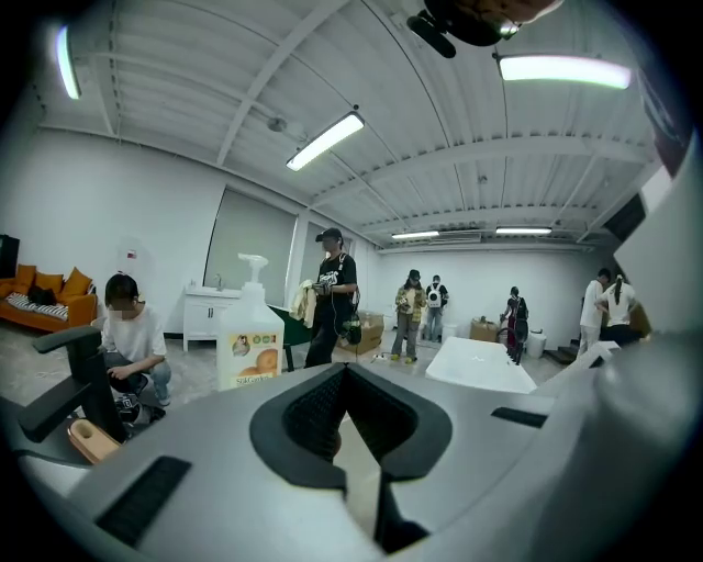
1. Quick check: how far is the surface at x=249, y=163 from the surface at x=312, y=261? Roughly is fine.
Around 2.3 m.
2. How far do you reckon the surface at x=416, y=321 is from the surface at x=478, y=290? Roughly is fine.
Around 2.5 m.
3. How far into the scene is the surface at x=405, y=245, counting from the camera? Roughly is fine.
Around 4.7 m.
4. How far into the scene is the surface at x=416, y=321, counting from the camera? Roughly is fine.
Around 2.4 m.
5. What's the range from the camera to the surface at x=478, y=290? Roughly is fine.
Around 3.5 m.
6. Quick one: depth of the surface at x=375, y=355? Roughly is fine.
Around 2.6 m.
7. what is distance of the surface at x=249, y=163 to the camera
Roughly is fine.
Around 2.1 m.
